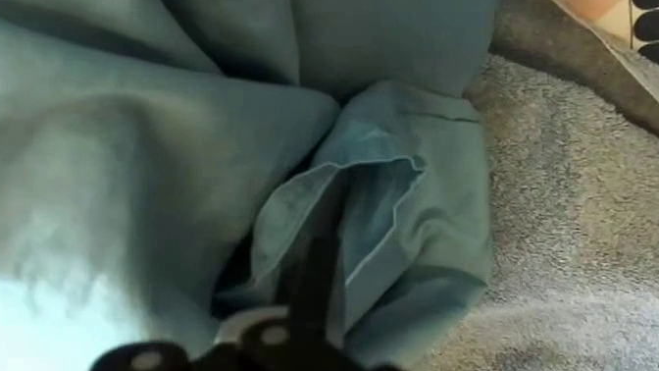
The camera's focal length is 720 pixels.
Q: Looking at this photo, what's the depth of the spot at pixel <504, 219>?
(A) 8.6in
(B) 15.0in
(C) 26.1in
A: (B)
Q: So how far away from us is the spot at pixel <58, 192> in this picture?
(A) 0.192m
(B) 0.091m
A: (A)
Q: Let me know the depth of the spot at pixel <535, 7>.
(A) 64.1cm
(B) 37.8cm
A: (B)
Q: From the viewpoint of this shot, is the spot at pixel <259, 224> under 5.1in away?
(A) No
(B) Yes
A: (A)
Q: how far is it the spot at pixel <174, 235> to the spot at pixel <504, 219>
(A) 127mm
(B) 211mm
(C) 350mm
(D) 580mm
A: (B)
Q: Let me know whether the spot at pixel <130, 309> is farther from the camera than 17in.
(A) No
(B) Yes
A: (A)
